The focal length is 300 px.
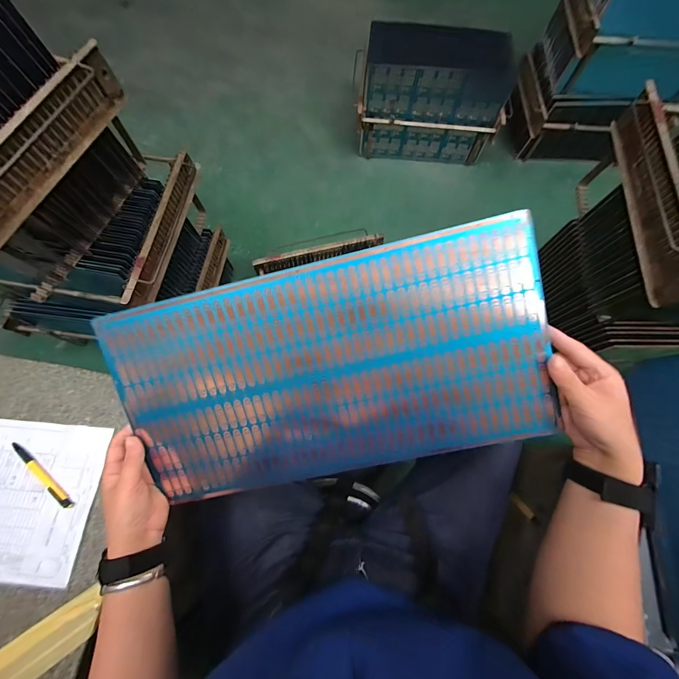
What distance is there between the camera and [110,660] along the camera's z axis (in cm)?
29.2

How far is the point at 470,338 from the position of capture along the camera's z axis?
33.9 centimetres

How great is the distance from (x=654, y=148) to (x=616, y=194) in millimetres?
90

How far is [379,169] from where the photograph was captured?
131.0 centimetres

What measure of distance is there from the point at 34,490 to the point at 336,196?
4.191 ft

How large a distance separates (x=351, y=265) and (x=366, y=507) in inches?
19.04

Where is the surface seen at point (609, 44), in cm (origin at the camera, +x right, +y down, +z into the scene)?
(85.3, -93.2, 95.7)

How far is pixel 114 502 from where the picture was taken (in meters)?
0.339

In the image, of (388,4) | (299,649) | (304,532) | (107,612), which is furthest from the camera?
(388,4)

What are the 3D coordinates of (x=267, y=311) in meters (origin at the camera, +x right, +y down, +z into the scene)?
(-0.081, -0.032, 0.344)

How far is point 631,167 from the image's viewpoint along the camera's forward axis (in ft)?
1.881

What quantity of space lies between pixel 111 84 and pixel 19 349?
3.044 ft

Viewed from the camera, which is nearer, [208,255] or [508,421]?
[508,421]

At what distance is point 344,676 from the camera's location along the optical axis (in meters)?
0.217

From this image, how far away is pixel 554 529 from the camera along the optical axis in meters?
0.339

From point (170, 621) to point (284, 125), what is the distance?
1697 millimetres

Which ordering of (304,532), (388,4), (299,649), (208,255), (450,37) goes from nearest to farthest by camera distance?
(299,649) < (304,532) < (208,255) < (450,37) < (388,4)

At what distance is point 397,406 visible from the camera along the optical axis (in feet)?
1.168

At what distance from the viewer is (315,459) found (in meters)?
0.374

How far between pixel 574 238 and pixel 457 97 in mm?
749

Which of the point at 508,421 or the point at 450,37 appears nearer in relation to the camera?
the point at 508,421

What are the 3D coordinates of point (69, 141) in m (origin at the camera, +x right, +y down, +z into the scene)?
(-0.444, -0.326, 0.499)
